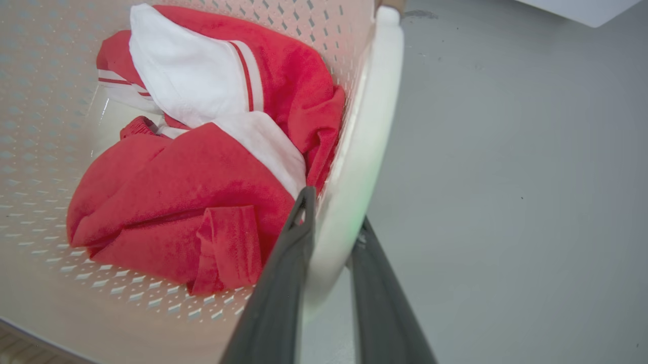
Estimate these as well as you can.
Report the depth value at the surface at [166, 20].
The camera is 19.1 cm from the surface at [166, 20].
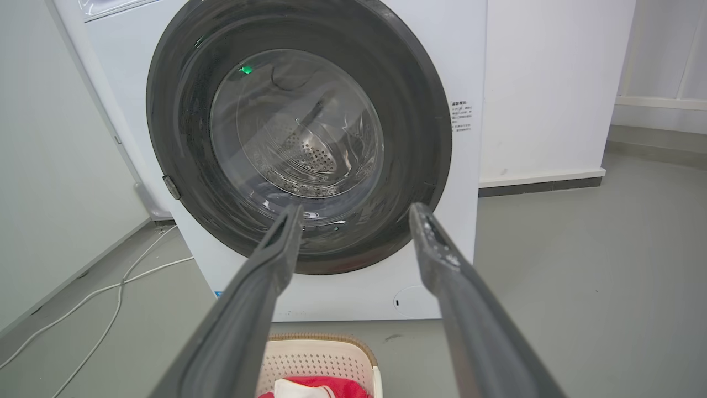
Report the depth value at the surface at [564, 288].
The camera is 67.9 cm from the surface at [564, 288].
